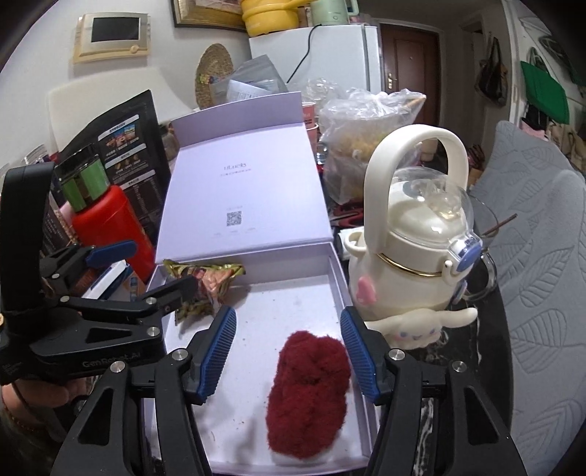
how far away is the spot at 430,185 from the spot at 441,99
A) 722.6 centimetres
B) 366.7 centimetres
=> B)
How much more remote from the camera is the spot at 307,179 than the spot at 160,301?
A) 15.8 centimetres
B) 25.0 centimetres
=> A)
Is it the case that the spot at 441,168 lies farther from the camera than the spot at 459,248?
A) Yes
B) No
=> A)
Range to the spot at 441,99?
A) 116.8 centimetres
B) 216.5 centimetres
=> B)
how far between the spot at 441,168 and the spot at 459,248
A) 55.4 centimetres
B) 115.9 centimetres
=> A)
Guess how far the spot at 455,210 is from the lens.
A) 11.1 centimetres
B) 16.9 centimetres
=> A)
